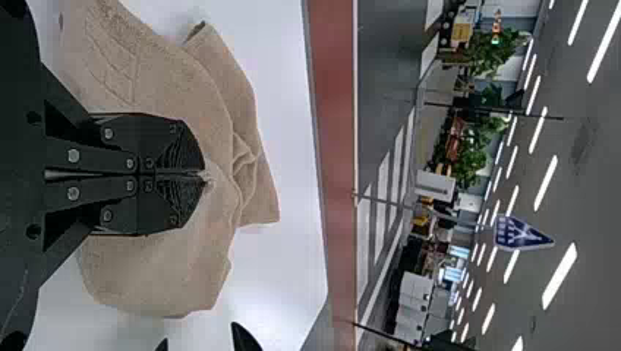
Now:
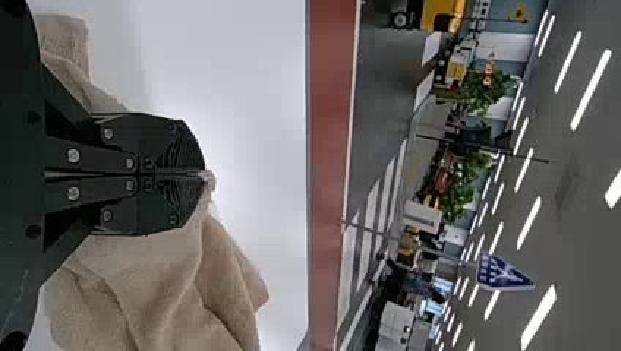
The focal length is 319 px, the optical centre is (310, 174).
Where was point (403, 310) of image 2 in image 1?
[421, 279]
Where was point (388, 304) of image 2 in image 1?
[406, 275]
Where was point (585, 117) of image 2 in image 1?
[601, 68]
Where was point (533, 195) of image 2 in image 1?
[549, 154]
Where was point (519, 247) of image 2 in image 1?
[536, 209]
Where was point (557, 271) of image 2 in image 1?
[578, 228]
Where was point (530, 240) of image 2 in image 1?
[548, 201]
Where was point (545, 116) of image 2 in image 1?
[558, 71]
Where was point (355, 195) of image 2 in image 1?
[365, 167]
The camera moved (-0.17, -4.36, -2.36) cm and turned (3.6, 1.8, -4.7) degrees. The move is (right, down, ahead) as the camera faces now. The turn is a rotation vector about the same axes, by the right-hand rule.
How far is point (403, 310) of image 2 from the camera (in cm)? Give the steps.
In image 1: (421, 279)
Lens distortion: small
With the camera's turn undone = (421, 279) rotated by (-3.6, -1.8, 4.7) degrees = (403, 309)
Shift in y = 309 − 310 = -1 px, too small to triangulate
Estimated depth ≈ 819.5 cm
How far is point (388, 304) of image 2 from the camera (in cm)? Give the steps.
In image 1: (406, 275)
Lens distortion: small
With the camera's turn undone = (406, 275) rotated by (-3.6, -1.8, 4.7) degrees = (388, 304)
Shift in x = 388 − 388 = 0 px, too small to triangulate
Estimated depth ≈ 831.7 cm
